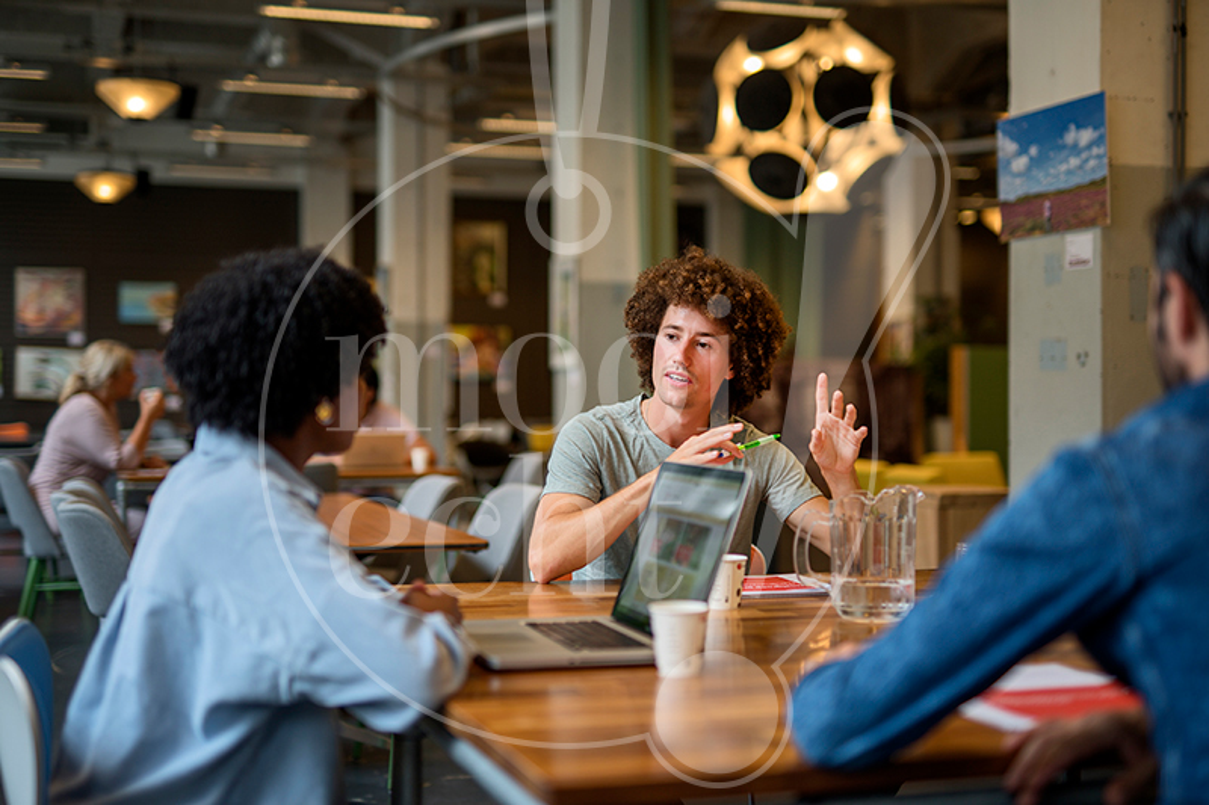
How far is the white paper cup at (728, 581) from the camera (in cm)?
205.7
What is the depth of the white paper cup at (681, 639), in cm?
152.5
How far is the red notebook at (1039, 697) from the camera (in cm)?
134.3
